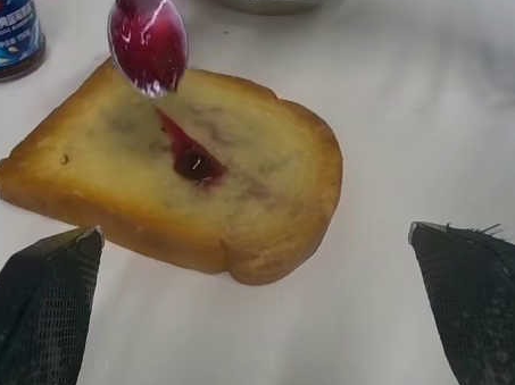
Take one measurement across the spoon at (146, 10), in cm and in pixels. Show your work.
Real size ≈ 2.3 cm
Opposite edges: (110, 10), (176, 10)
Size in pixels = 176 - 110 = 66 px
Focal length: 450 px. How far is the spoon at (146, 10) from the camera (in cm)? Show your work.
Depth = focal length · real size / size in pixels = 450 · 2.3 / 66 = 15.7 cm
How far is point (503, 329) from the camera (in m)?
0.071
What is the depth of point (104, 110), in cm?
21.1
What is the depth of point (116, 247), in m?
0.184
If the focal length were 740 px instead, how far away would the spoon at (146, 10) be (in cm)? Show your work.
Depth = focal length · real size / size in pixels = 740 · 2.3 / 66 = 25.8 cm
